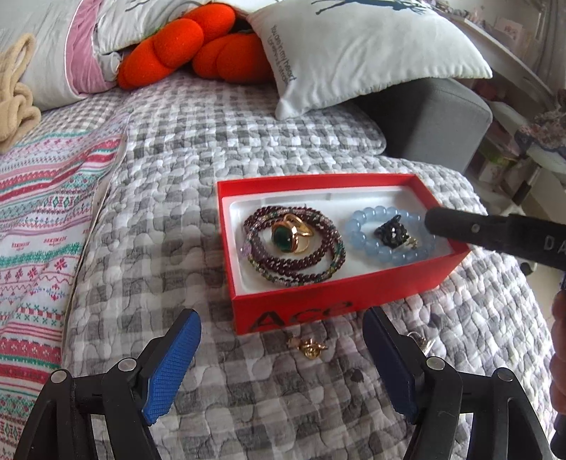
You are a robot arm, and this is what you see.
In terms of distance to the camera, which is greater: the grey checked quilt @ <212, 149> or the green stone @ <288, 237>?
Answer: The grey checked quilt.
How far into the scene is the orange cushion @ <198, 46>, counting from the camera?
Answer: Its depth is about 47.8 centimeters.
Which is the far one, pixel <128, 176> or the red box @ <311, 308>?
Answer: Farther: pixel <128, 176>
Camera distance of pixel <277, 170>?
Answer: The camera is 28.7 centimeters from pixel <277, 170>.
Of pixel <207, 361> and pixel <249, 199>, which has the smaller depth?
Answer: The closer one is pixel <207, 361>.
